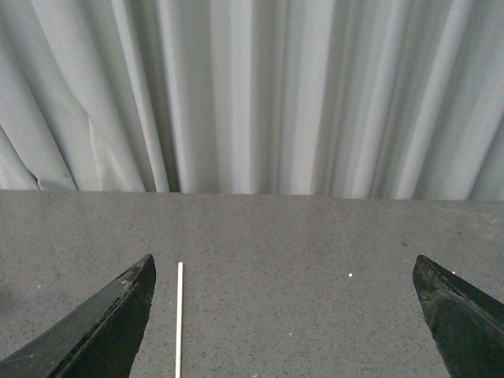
Along the approach direction, how far is the chopstick seen at column 179, row 316 past the fingertips?

20.2 centimeters.

What side-to-side motion aligns the claw with the chopstick seen at column 179, row 316?

Left 10.5 centimeters.

